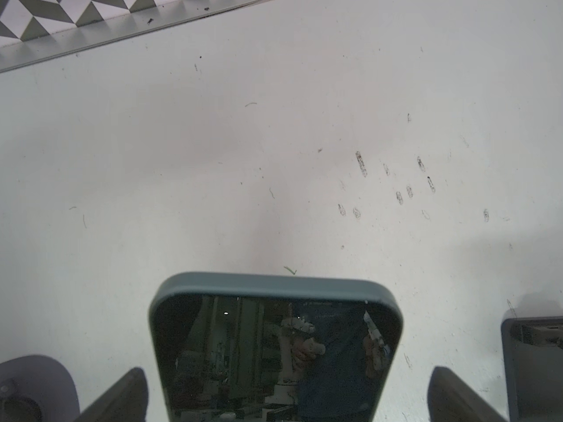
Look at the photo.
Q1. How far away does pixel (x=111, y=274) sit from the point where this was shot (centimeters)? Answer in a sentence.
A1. Judging by eye, pixel (x=111, y=274) is 23.3 cm from the camera.

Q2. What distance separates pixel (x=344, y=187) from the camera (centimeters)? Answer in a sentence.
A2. From the lens, pixel (x=344, y=187) is about 26.1 cm away.

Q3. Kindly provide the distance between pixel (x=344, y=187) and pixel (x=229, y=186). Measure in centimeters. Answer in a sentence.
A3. Pixel (x=229, y=186) lies at a distance from pixel (x=344, y=187) of about 10.0 cm.

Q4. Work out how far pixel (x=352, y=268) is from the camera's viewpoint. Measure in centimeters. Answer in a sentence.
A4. The estimated depth of pixel (x=352, y=268) from the camera is 24.8 cm.

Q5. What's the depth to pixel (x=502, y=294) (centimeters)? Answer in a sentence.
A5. The range from the camera to pixel (x=502, y=294) is 25.4 cm.

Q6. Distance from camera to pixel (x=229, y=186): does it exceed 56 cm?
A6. nope

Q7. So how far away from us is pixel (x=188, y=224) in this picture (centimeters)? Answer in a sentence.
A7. Pixel (x=188, y=224) appears at a camera distance of 24.5 cm.

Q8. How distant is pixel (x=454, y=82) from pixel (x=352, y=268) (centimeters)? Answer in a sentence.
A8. Measured point to point, pixel (x=352, y=268) and pixel (x=454, y=82) are 19.3 cm apart.

